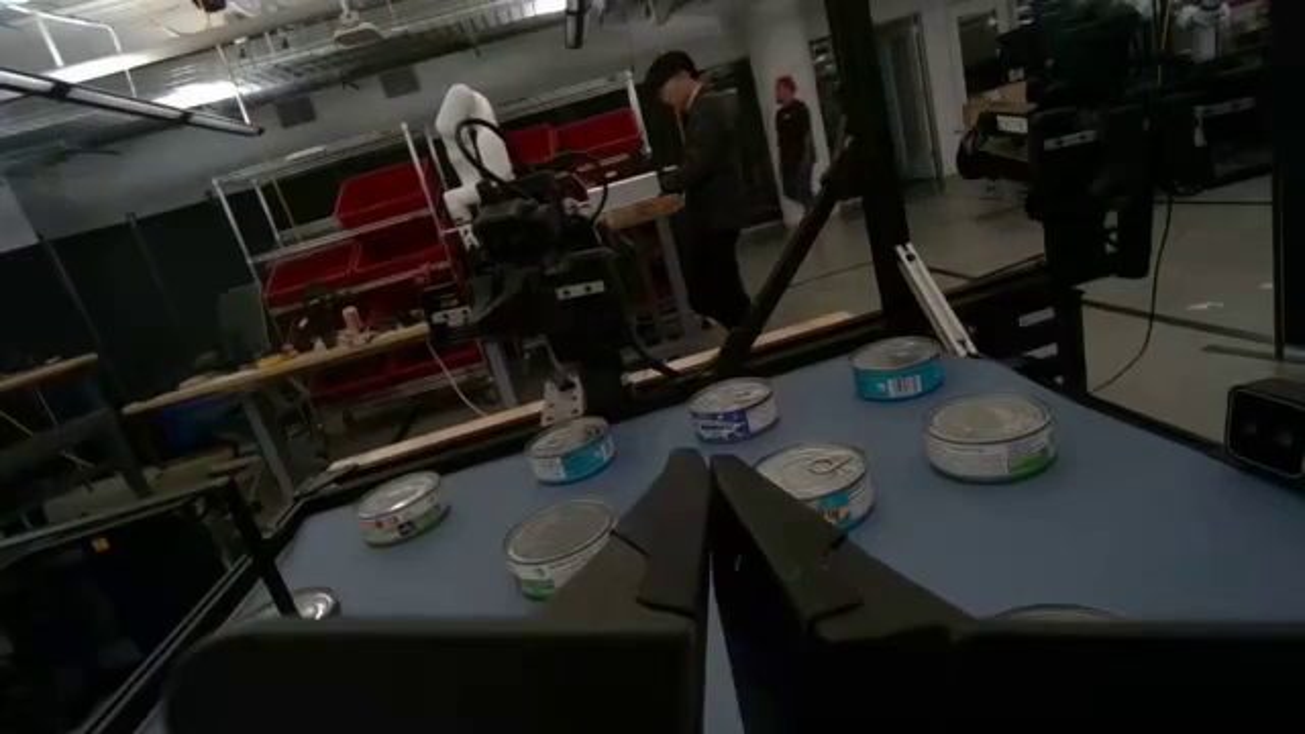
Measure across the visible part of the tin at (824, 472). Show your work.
Actual size ≈ 7.4 cm
Edges: (790, 448), (872, 506)
Size in pixels = √((872 - 790)² + (506 - 448)²) = 100 px
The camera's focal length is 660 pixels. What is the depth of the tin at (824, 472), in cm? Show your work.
Distance = focal length · actual size / size in pixels = 660 · 7.4 / 100 = 48.8 cm
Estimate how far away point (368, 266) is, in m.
3.520
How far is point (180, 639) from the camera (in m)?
0.516
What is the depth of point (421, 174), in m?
3.479
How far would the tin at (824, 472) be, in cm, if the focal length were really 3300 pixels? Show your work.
Distance = focal length · actual size / size in pixels = 3300 · 7.4 / 100 = 244.2 cm
